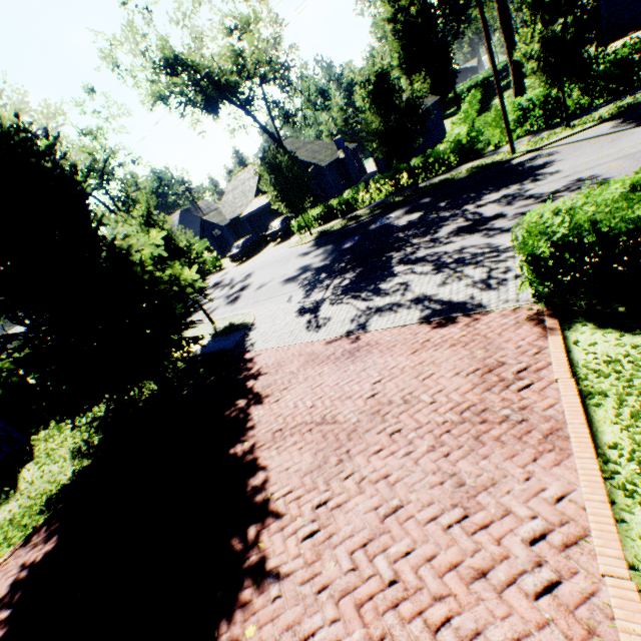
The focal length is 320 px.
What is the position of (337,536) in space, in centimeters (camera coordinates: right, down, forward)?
(20, 263, 390)

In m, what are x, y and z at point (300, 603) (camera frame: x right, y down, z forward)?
(-0.21, 3.01, 3.41)

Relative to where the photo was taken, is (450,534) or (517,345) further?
(517,345)

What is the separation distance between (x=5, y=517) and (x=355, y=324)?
10.5 meters

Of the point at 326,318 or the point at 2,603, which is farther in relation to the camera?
the point at 326,318

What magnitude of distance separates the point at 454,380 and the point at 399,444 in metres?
1.57

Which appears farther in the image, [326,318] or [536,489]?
[326,318]

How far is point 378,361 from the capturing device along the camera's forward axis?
23.5 ft

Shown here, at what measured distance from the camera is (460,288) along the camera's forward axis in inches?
320

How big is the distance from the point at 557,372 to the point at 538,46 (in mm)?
15227

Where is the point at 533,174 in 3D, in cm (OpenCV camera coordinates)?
(819, -561, 1234)

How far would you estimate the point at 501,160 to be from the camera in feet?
51.5

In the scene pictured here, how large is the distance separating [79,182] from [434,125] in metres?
31.3

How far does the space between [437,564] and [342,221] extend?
21.4m

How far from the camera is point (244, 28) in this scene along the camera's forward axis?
17047mm

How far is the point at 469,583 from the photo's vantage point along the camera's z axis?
2.94 meters

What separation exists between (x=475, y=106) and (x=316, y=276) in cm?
2802

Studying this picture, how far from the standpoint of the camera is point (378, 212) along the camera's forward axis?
63.5 feet

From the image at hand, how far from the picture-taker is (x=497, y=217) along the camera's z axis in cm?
1066

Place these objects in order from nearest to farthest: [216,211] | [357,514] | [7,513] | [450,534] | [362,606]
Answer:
[362,606], [450,534], [357,514], [7,513], [216,211]

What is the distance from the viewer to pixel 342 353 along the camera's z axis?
326 inches

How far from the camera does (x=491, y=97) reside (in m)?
43.5

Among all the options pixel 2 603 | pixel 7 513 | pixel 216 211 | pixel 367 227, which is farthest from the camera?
pixel 216 211
